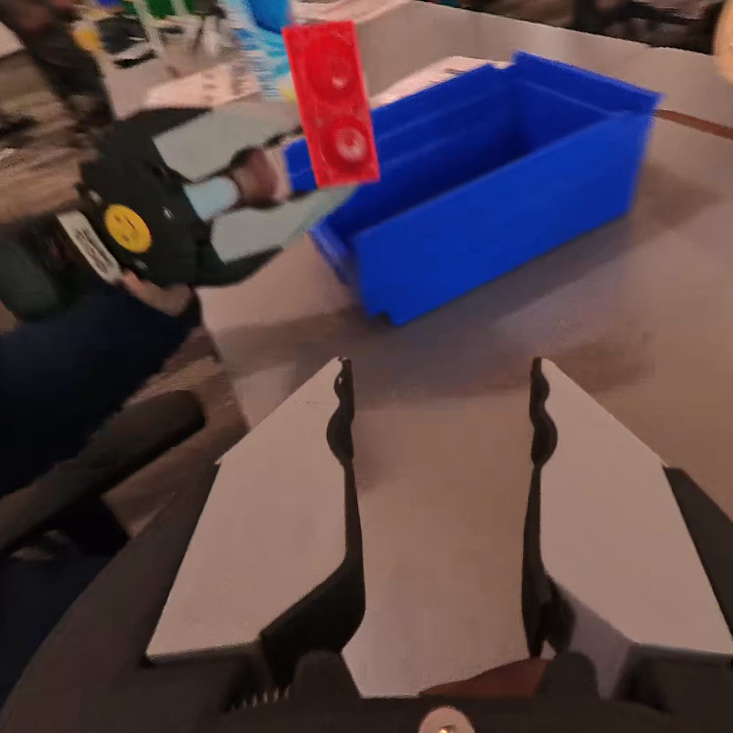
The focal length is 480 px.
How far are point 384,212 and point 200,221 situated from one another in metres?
0.30

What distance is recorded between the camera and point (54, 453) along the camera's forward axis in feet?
1.42

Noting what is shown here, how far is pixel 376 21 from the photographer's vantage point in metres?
1.21

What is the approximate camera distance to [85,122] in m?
3.91

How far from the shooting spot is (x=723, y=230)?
39.5 centimetres

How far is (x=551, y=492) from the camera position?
8.0 cm

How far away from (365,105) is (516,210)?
0.656ft

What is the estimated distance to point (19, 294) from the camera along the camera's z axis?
0.26 meters

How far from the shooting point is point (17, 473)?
16.62 inches

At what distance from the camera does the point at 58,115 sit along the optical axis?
15.825ft

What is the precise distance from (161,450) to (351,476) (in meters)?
0.48

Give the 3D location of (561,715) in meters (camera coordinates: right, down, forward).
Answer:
(0.021, 0.038, 0.046)

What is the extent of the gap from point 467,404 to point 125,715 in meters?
0.31

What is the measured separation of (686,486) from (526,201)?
14.19 inches

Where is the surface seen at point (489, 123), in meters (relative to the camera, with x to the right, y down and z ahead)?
(0.149, -0.273, 0.558)

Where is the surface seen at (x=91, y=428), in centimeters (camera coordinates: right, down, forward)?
(-21.9, 5.6, 44.1)

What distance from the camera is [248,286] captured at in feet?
1.83
